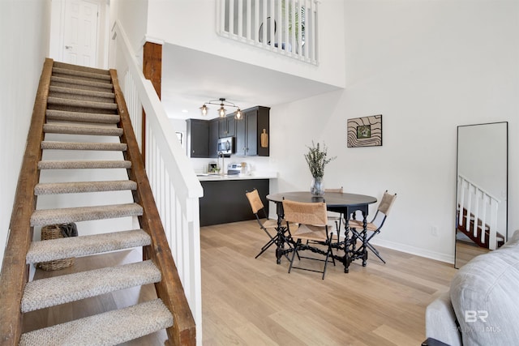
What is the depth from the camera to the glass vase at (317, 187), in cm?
344.1
